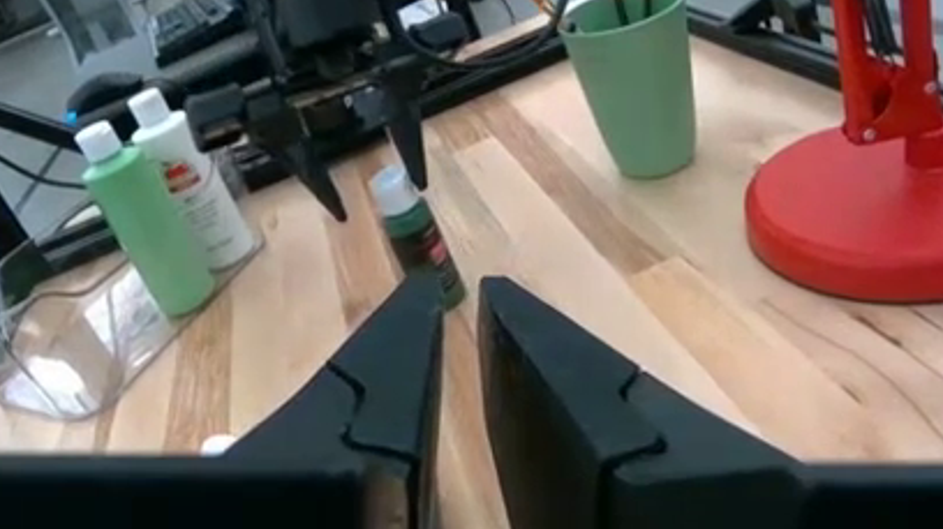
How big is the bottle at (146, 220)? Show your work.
Physical size ≈ 17.0 cm
Edges: (91, 125), (198, 308)
Size in the image = sqrt((198 - 91)^2 + (308 - 125)^2) = 212 px
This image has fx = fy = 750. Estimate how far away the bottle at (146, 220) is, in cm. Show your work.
Distance from the camera = focal length * physical size / size in the image = 750 * 17.0 / 212 = 60.1 cm
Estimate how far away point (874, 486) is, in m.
0.04
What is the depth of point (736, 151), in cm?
53.9
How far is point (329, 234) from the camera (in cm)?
65.5
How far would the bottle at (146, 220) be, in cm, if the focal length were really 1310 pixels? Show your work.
Distance from the camera = focal length * physical size / size in the image = 1310 * 17.0 / 212 = 105.0 cm
